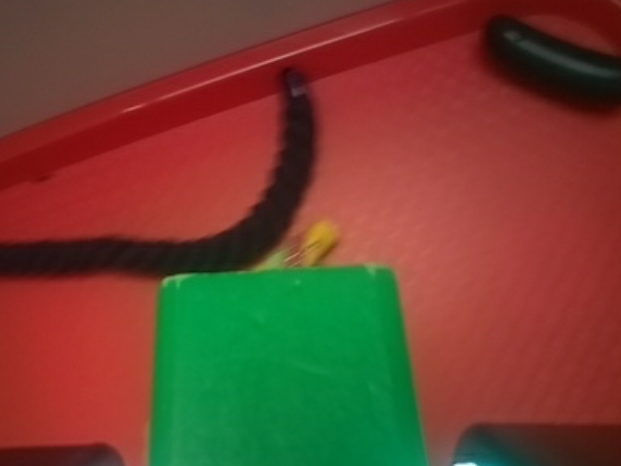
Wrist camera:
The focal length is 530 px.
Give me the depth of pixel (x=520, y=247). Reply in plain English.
The camera sees pixel (x=520, y=247) at a depth of 23.9 centimetres.
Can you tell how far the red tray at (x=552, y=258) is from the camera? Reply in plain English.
Along the camera's viewing axis, the red tray at (x=552, y=258) is 23.8 centimetres out.
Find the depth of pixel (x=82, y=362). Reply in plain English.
The picture puts pixel (x=82, y=362) at a depth of 23.8 centimetres.
